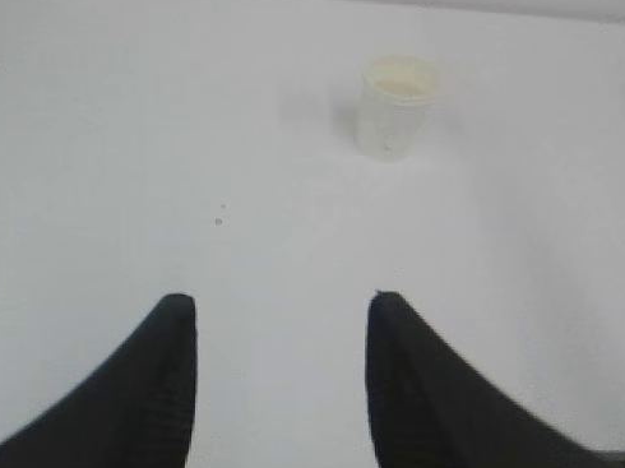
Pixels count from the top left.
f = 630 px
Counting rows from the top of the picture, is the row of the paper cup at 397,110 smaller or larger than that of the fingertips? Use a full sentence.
The row number is smaller for the paper cup at 397,110.
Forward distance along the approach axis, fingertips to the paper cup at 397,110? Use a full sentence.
The along-axis distance from the fingertips to the paper cup at 397,110 works out to 13.9 inches.
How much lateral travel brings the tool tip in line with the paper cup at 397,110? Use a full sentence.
To line the gripper up with the paper cup at 397,110, it needs to move 3.5 inches to the right.
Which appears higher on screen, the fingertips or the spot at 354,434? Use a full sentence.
In the photo, the fingertips appear higher than the spot at 354,434.
